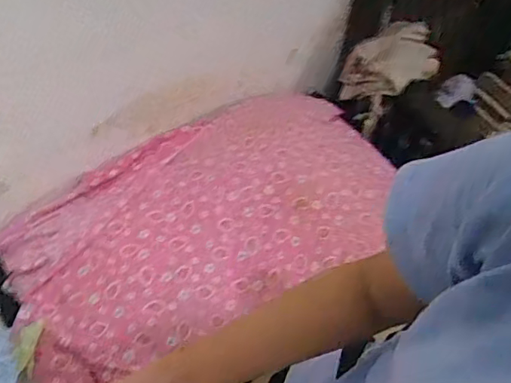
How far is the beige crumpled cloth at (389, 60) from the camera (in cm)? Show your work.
Opposite edges: (339, 98), (436, 49)
Actual span ≈ 24.2 cm
Span in pixels = √((436 − 339)² + (98 − 49)²) = 109 px
Focal length ≈ 540 px
Depth = focal length × actual span / span in pixels = 540 × 24.2 / 109 = 119.9 cm
